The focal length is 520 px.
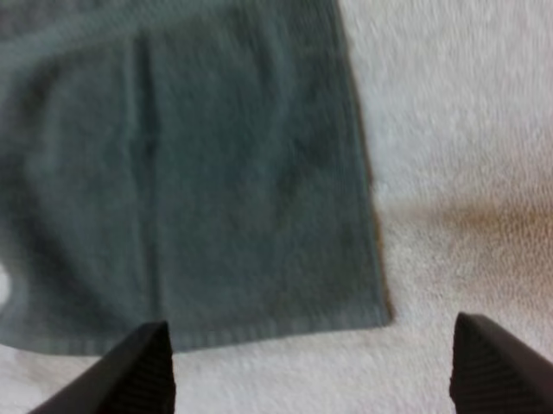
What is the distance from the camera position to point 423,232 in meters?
0.29

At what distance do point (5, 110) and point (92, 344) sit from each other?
0.631ft

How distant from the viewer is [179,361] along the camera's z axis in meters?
0.35

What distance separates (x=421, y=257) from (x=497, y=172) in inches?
2.36

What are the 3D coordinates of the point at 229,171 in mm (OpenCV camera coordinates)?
(-34, -28, 335)

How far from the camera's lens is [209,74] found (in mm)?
343

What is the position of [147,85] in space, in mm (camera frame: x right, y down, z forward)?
(-92, -88, 360)

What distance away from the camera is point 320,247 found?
312mm

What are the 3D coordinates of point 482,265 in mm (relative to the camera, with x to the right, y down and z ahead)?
(106, 26, 280)

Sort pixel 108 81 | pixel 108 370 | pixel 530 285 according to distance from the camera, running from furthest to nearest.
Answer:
pixel 108 81 → pixel 530 285 → pixel 108 370

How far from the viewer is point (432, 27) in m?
0.29

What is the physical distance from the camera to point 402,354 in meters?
0.29

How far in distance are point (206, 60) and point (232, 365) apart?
0.646ft

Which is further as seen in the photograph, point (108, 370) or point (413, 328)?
point (413, 328)

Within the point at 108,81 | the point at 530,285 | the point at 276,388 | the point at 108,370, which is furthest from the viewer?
the point at 108,81

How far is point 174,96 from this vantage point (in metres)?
0.35

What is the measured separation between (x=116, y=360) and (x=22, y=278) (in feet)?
1.14

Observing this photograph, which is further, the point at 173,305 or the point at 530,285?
the point at 173,305

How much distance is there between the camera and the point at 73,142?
38.2 centimetres

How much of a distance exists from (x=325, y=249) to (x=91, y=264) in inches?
6.81

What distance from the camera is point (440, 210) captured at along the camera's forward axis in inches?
11.34

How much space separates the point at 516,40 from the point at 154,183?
23.4 centimetres
